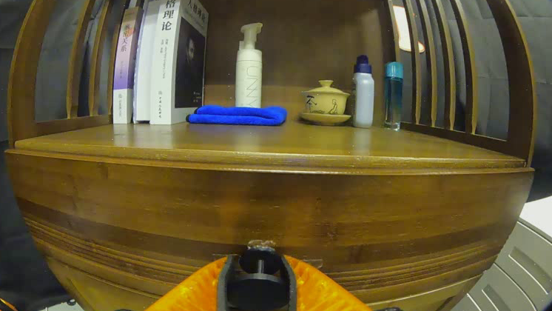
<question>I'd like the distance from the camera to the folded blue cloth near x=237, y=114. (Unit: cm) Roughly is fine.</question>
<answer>~35 centimetres</answer>
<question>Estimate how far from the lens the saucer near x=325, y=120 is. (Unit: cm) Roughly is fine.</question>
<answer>~38 centimetres</answer>
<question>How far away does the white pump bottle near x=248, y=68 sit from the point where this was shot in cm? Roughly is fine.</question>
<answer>~37 centimetres</answer>
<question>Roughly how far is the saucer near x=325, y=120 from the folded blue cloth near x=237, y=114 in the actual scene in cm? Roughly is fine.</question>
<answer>~14 centimetres</answer>
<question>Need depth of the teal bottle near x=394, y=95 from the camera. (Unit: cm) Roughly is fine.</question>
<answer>~40 centimetres</answer>
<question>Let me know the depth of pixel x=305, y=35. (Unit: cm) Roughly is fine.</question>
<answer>~45 centimetres</answer>
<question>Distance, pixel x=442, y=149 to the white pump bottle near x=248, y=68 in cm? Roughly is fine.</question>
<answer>~31 centimetres</answer>
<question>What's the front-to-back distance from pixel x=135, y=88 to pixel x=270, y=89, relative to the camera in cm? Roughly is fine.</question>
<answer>~17 centimetres</answer>
